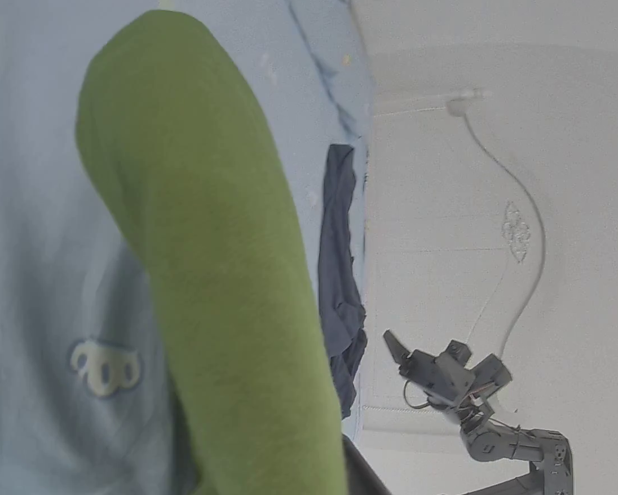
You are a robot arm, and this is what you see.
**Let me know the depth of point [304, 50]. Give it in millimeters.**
roughly 554mm

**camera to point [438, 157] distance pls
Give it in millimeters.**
roughly 1108mm

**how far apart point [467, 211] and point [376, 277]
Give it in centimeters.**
roughly 41.5cm

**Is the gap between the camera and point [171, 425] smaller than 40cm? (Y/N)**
Y

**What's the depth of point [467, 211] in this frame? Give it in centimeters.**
roughly 99.2cm

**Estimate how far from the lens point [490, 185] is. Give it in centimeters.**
roughly 99.7cm

